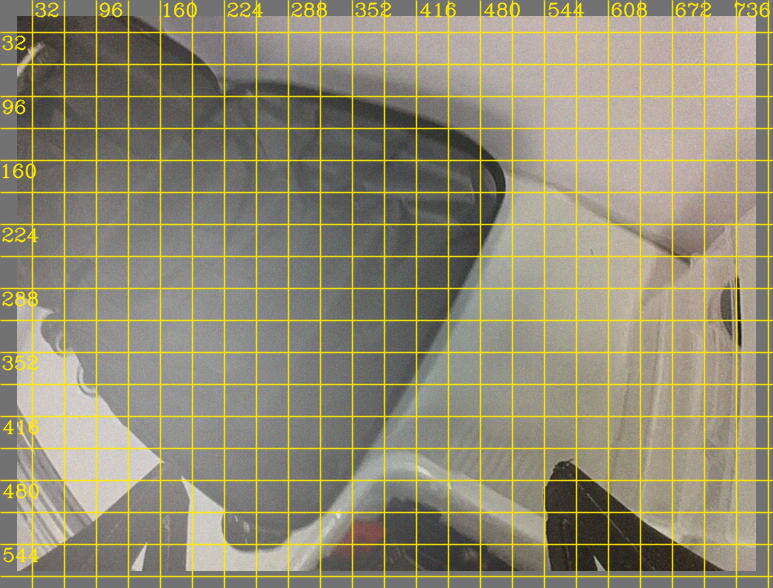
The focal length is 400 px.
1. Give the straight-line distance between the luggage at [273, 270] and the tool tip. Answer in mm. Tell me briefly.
Something like 402 millimeters.
